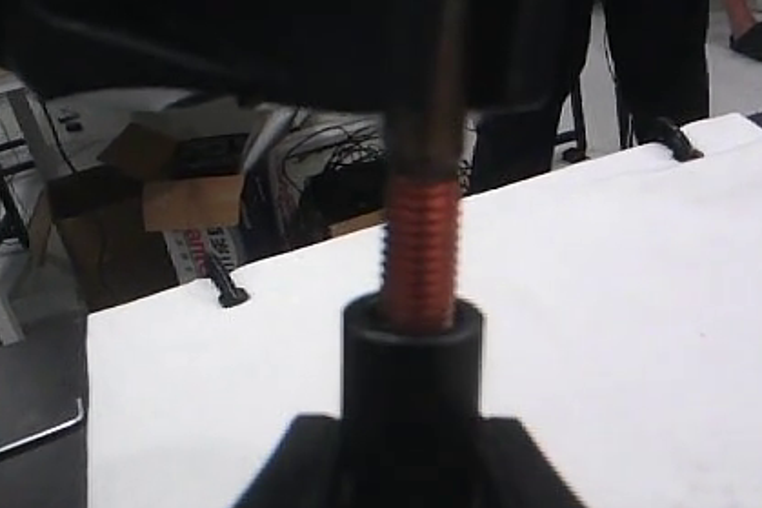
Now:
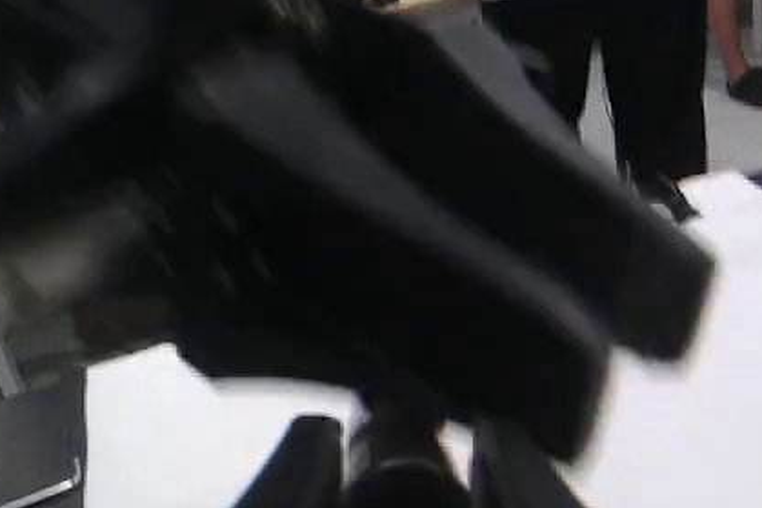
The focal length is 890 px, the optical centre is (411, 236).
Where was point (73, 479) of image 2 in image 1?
[76, 417]
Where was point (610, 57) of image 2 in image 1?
[611, 12]
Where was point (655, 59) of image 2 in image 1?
[657, 9]
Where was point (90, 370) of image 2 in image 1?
[91, 316]
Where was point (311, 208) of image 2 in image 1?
moved
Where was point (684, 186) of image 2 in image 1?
[687, 130]
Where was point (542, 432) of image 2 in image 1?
moved
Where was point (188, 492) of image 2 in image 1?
[189, 428]
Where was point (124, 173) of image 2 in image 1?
moved
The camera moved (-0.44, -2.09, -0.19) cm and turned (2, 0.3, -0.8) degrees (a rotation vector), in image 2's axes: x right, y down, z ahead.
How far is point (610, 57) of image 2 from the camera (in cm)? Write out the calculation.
In image 1: (611, 12)
Lens distortion: small
Without the rotation = (611, 12) rotated by (-2, -0.3, 0.8) degrees = (607, 48)
Disparity in y = 48 - 57 = -9 px, too small to triangulate
Depth by eye ≈ 152.2 cm
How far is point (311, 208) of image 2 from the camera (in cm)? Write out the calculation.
In image 1: it moved, so can't triangulate
Depth by eye ≈ 14.7 cm
